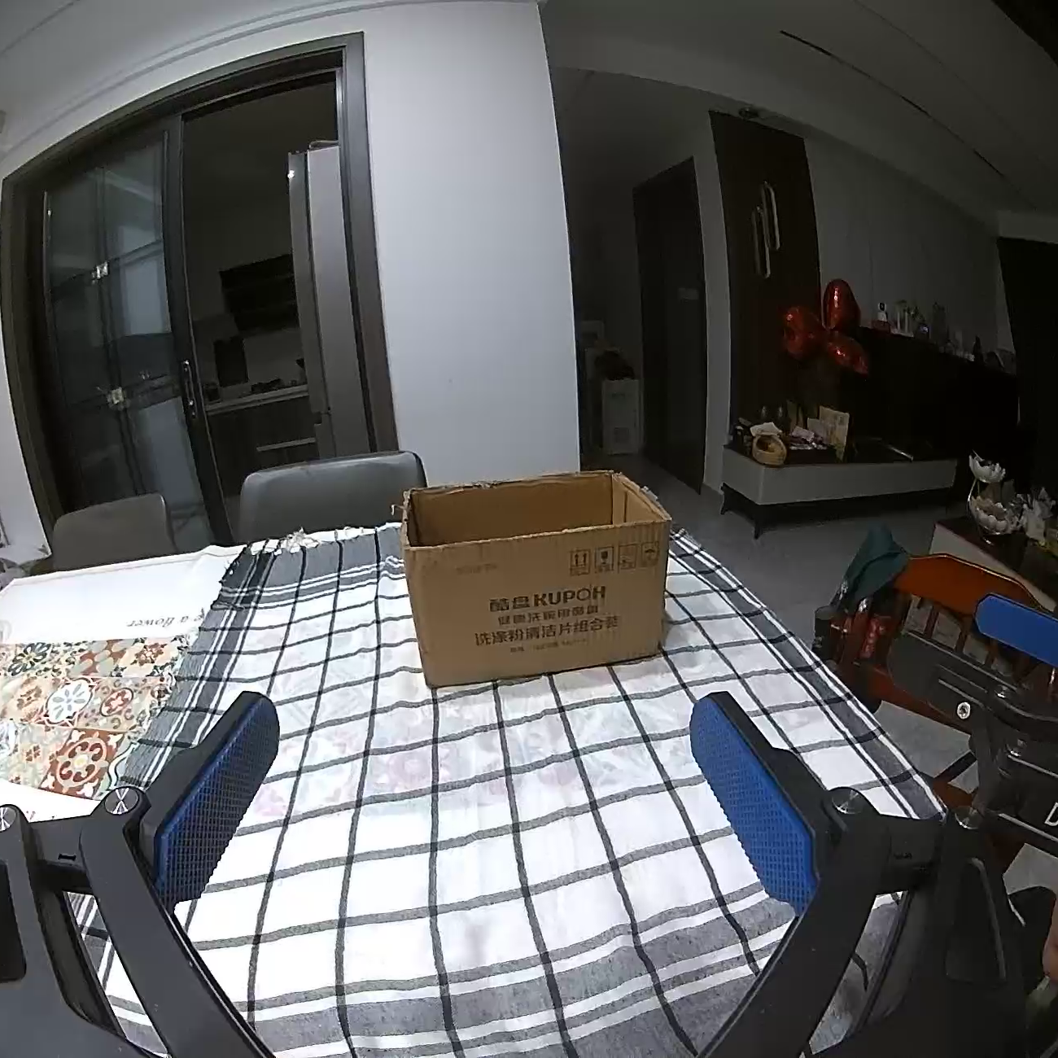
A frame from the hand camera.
The real width of the open brown cardboard box is roughly 0.230 metres.
Comparing the open brown cardboard box and the checked tablecloth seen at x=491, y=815, the more distant object is the open brown cardboard box.
The real-world distance between the checked tablecloth and the open brown cardboard box seen at x=537, y=583 is approximately 0.194 metres.
